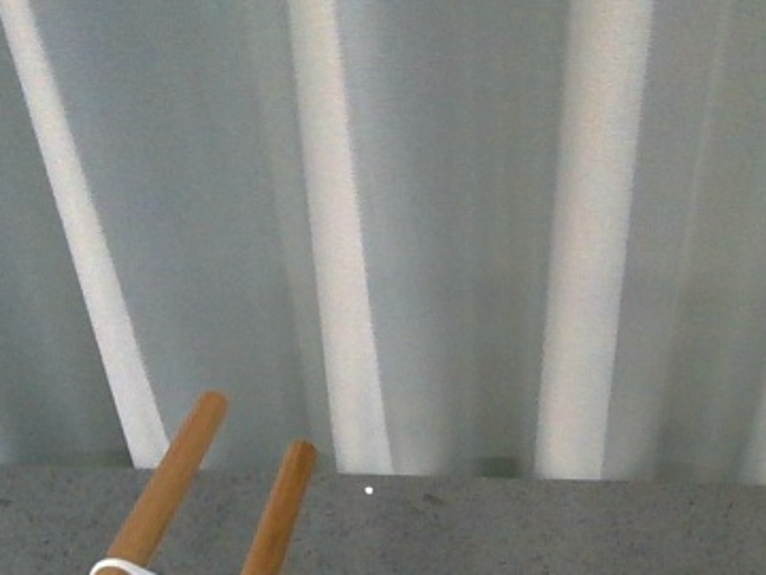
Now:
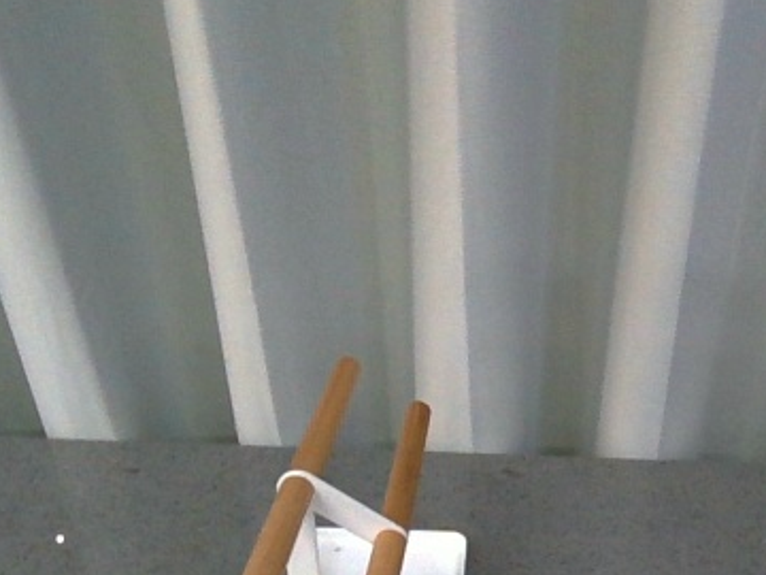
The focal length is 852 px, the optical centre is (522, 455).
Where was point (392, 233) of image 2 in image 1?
[290, 229]
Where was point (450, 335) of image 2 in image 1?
[358, 347]
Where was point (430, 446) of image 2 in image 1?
[344, 470]
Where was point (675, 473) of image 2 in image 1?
[620, 498]
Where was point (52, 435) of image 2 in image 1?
out of view
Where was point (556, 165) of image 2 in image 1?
[474, 150]
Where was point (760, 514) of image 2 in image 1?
[713, 548]
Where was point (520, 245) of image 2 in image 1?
[434, 245]
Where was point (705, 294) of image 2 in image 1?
[650, 300]
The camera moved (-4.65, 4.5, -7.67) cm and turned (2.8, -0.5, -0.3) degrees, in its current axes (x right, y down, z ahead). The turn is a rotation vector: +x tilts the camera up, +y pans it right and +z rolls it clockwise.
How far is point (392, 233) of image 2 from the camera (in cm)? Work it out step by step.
In image 1: (290, 229)
Lens distortion: small
With the camera's turn undone = (290, 229) rotated by (-2.8, 0.5, 0.3) degrees = (302, 272)
Shift in x = 302 - 392 = -90 px
Pixels from centre = 302 - 522 = -220 px
Depth = (focal length * move right - pixels from centre * move ahead) / shift = (852 * (-4.65) - (-220) * (-7.67)) / (-90) = (-3961.8 - 1687.4) / (-90) = -5649.2 / (-90) = 62.8 cm
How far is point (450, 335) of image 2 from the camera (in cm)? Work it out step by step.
In image 1: (358, 347)
Lens distortion: small
With the camera's turn undone = (358, 347) rotated by (-2.8, 0.5, 0.3) degrees = (367, 388)
Shift in x = 367 - 450 = -83 px
Pixels from centre = 367 - 522 = -155 px
Depth = (focal length * move right - pixels from centre * move ahead) / shift = (852 * (-4.65) - (-155) * (-7.67)) / (-83) = (-3961.8 - 1188.85) / (-83) = -5150.65 / (-83) = 62.1 cm
